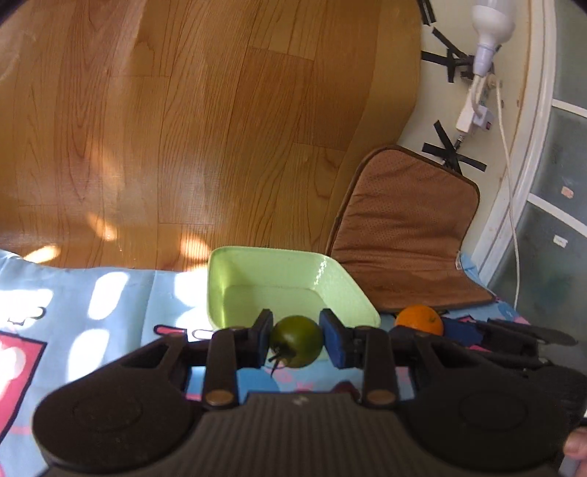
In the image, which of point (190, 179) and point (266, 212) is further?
point (266, 212)

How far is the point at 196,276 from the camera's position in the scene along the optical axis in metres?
0.356

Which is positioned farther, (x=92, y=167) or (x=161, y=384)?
(x=92, y=167)

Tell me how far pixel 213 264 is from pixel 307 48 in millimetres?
307

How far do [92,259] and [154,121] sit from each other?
0.216 meters

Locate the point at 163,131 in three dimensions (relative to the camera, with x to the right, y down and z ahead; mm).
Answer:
(-178, -156, 299)

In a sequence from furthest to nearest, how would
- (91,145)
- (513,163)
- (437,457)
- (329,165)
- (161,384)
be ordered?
(513,163)
(329,165)
(91,145)
(161,384)
(437,457)

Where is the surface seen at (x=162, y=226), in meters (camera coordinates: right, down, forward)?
(-0.208, -0.038, 0.375)

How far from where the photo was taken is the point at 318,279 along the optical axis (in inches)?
15.17

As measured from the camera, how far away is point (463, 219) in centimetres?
56.1

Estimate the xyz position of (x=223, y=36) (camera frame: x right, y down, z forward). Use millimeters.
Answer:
(-96, -268, 252)

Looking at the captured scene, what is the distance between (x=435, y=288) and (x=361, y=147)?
290 mm

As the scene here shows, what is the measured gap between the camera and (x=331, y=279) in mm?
373

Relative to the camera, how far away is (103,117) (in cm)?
26.0

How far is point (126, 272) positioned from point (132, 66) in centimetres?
27.5

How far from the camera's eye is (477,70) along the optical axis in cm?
29.6

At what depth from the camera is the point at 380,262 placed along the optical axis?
1.660 ft

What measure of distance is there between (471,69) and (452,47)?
0.058 meters

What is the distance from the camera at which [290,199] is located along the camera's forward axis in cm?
42.3

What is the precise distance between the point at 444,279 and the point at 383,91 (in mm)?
389

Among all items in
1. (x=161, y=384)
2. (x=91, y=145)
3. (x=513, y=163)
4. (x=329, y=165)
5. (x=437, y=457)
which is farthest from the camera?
(x=513, y=163)

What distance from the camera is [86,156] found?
278 mm

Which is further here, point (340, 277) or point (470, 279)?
point (470, 279)
